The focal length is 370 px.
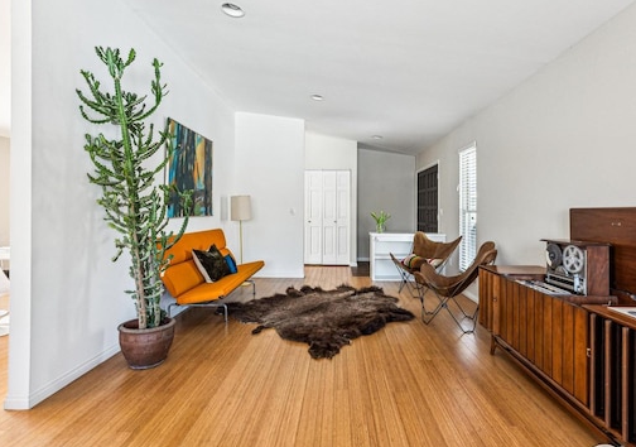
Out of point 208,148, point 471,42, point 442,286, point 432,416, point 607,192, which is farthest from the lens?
point 208,148

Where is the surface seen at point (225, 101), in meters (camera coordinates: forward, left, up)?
(6.04, 1.45, 1.91)

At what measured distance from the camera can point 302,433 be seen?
6.31 feet

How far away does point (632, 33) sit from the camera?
2.34m

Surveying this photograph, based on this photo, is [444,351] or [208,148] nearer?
[444,351]

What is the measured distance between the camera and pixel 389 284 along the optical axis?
20.2 feet

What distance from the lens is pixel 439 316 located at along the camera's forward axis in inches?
164

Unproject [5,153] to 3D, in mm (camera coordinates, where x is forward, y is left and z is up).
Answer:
(7004, 5581, 1238)

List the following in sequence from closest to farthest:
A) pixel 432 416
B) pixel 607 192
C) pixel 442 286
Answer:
pixel 432 416, pixel 607 192, pixel 442 286

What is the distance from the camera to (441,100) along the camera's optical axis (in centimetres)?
469

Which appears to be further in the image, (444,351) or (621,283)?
(444,351)

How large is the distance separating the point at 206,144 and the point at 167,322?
293 centimetres

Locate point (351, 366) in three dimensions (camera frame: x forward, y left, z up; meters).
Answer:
(2.80, -0.26, -1.10)

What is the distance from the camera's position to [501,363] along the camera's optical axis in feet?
9.24

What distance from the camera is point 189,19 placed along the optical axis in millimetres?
3497

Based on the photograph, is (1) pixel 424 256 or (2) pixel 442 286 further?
(1) pixel 424 256

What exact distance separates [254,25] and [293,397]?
10.1 ft

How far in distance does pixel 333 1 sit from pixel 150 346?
286 centimetres

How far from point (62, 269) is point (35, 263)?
0.79ft

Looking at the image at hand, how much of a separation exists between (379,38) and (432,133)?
11.9 ft

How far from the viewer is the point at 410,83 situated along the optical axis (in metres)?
4.29

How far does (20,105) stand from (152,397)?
193 cm

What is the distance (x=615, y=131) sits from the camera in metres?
2.50
